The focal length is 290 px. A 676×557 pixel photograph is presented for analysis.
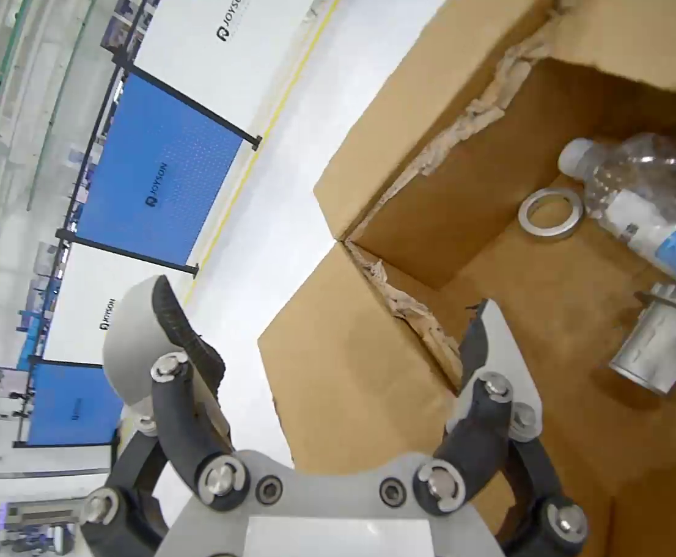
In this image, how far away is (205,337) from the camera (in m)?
2.330

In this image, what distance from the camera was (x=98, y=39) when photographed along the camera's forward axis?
6.079 metres

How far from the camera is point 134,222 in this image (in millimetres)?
2511

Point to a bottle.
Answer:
(650,209)

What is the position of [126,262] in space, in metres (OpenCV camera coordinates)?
(-1.989, -0.155, 2.632)

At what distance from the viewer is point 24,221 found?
6424 mm

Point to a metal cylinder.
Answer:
(661, 344)

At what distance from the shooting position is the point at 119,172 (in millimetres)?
2270

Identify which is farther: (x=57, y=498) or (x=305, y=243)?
(x=57, y=498)

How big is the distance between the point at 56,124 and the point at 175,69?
7020mm

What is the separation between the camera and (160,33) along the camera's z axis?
1959 millimetres

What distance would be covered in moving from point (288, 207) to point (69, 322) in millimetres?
2506

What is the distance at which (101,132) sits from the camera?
216.5 cm

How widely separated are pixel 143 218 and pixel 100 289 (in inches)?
32.45

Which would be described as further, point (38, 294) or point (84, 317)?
point (38, 294)

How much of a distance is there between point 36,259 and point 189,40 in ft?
27.009

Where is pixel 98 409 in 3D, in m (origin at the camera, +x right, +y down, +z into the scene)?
(-2.753, 1.502, 3.084)

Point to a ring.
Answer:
(551, 215)

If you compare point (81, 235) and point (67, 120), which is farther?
point (67, 120)

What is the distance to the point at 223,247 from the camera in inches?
101.77
